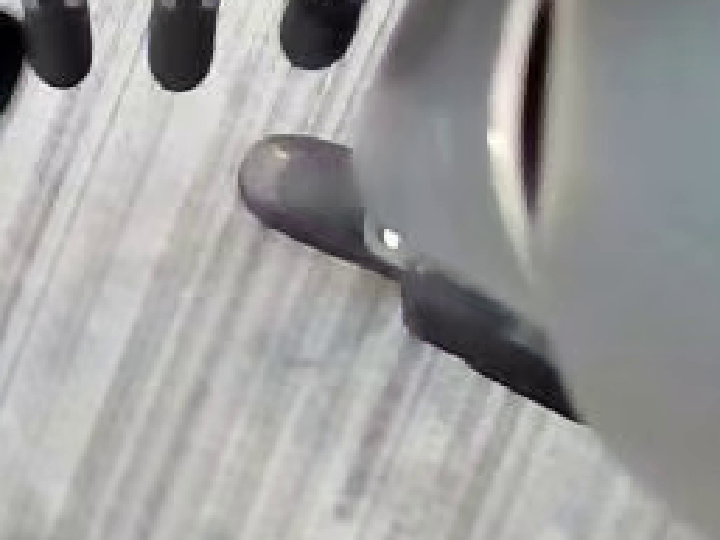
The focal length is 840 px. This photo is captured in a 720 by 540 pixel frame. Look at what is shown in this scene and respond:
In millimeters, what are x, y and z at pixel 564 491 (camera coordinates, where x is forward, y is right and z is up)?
(566, 116, -131)

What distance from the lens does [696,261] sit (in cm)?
9.5

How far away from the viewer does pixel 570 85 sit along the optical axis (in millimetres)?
102

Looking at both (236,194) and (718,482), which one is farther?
(236,194)

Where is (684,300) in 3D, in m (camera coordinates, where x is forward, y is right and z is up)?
(0.098, 0.032, -0.003)

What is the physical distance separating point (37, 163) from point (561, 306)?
49.0 centimetres

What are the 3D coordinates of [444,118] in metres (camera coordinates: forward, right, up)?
(0.148, 0.014, 0.026)

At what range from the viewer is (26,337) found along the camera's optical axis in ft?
1.765

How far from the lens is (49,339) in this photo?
1.769ft

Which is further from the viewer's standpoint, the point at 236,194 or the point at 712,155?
the point at 236,194

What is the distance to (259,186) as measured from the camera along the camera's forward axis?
536mm

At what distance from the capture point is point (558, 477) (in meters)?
0.566

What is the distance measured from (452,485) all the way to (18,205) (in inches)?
12.99

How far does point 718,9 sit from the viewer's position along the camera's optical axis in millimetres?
84

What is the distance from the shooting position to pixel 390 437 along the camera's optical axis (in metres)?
0.558

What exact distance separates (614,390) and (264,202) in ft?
1.427

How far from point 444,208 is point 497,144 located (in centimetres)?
3.5

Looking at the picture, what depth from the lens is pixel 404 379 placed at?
55.9cm

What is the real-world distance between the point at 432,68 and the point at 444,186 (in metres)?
0.023

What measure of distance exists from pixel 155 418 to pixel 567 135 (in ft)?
1.576
